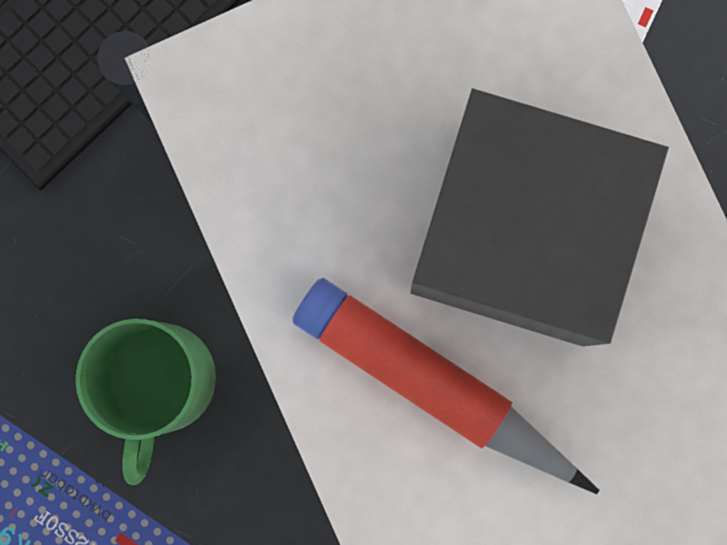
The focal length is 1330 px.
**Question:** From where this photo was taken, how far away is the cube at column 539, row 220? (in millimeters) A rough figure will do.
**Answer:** About 380 millimetres

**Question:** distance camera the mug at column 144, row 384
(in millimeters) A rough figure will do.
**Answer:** About 1050 millimetres

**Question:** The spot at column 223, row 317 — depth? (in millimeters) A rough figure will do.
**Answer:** About 1056 millimetres

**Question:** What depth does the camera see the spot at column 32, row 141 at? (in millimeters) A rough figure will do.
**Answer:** About 1053 millimetres

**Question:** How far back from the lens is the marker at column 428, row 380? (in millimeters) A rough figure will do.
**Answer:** About 419 millimetres

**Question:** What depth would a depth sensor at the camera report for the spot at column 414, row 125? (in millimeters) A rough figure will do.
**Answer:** About 443 millimetres

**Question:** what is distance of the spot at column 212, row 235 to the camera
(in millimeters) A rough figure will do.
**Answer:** About 442 millimetres

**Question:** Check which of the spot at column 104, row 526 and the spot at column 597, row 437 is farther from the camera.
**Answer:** The spot at column 104, row 526

